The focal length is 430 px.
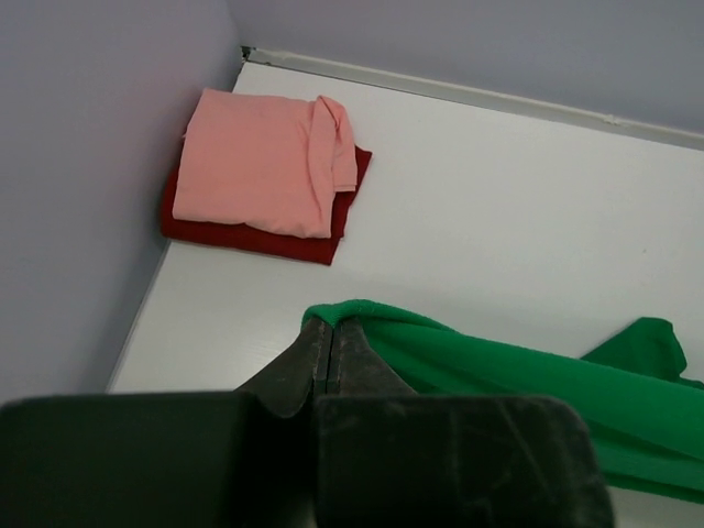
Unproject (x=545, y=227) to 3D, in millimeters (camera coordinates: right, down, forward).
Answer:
(267, -60, 602)

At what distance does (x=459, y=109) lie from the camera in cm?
67.3

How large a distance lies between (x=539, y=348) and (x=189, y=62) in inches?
23.69

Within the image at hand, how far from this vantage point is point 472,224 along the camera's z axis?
1.974 ft

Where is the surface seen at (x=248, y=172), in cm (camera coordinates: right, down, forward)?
(-14.1, -12.9, 56.5)

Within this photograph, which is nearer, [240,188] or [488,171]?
[240,188]

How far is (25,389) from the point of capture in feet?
1.392

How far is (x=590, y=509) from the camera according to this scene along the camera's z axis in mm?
29

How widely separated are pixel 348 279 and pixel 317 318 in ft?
1.435

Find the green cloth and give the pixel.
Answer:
(495,369)

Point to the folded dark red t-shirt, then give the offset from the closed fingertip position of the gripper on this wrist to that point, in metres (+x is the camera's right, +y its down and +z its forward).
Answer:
(253, 237), offset (-0.127, -0.060, 0.414)

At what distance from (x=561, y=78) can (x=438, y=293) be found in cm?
38.1

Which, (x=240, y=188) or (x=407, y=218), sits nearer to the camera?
(x=240, y=188)

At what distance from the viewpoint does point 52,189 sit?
1.320ft

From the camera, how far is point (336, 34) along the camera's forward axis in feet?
2.177

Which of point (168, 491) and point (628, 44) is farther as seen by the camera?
point (628, 44)

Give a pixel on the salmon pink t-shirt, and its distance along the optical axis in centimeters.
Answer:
(264, 165), 57.1 centimeters

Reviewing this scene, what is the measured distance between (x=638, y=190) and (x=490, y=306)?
298mm

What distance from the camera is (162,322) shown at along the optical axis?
0.547 meters

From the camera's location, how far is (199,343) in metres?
0.538
